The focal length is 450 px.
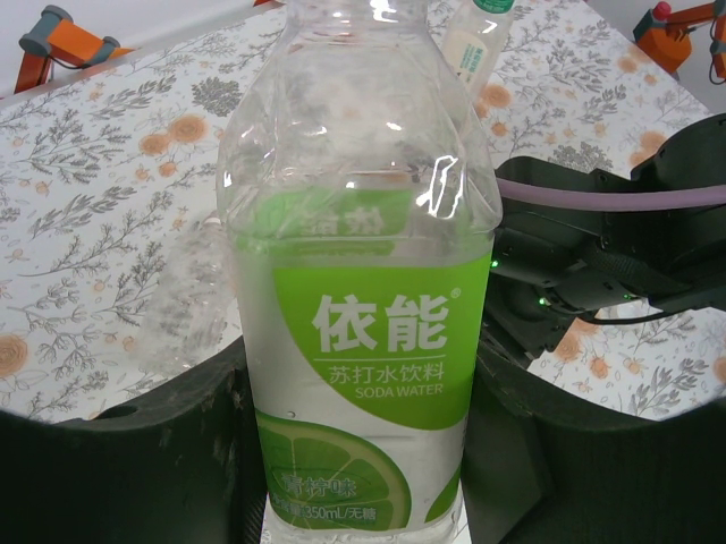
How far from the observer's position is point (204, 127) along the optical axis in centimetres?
51.4

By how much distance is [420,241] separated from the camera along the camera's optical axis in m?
0.080

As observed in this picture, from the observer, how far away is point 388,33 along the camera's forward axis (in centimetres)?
8.1

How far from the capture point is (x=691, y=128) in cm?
21.6

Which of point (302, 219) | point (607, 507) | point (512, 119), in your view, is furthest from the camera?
point (512, 119)

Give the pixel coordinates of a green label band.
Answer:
(362, 283)

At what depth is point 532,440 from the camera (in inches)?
2.83

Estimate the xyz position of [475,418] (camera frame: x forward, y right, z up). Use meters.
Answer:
(0.099, 0.026, -0.033)

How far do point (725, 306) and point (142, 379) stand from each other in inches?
16.78

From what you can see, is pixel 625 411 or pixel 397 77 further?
pixel 625 411

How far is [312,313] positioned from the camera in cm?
8.4

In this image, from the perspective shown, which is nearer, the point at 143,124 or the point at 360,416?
the point at 360,416

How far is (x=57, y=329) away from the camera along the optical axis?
409 mm

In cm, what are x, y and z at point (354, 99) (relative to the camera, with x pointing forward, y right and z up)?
(8.5, -0.1, 3.3)

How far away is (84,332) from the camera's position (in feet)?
1.346

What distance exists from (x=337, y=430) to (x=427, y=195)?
0.052 metres

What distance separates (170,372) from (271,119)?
1.226 feet

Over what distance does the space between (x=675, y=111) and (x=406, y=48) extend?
2.291ft
